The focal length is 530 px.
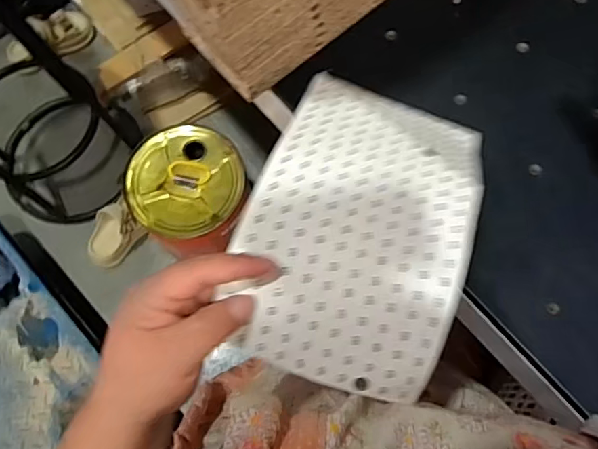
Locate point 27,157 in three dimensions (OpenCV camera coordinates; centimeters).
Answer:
(-74.0, -18.4, 145.7)

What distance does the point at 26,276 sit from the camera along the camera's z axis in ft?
3.868

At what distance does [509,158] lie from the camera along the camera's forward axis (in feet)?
1.350

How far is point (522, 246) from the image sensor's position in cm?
39.4

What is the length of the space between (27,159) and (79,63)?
0.310 metres

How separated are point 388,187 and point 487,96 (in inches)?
6.17

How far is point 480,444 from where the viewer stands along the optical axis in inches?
10.30

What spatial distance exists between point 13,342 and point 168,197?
1.476 feet

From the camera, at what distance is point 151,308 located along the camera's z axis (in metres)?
0.293

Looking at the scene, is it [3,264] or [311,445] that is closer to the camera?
[311,445]

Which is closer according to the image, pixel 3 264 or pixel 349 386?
pixel 349 386

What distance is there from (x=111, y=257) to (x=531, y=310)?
1114 mm

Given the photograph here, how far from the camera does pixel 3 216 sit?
4.475ft

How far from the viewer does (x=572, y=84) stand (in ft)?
1.426

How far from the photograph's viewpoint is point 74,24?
150.8cm

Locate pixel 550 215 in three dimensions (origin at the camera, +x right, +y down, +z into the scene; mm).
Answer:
(196, -7, 402)

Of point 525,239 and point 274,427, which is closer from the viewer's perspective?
point 274,427

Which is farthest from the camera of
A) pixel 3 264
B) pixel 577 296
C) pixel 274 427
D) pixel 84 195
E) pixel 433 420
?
pixel 84 195

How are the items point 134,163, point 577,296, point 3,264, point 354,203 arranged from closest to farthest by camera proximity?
point 354,203, point 577,296, point 134,163, point 3,264

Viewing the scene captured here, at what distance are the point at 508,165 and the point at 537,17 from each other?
0.147m

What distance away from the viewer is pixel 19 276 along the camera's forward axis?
1.182 m

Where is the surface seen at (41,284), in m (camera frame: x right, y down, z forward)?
(-0.569, 0.133, 1.181)

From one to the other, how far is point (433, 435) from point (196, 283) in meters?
0.151
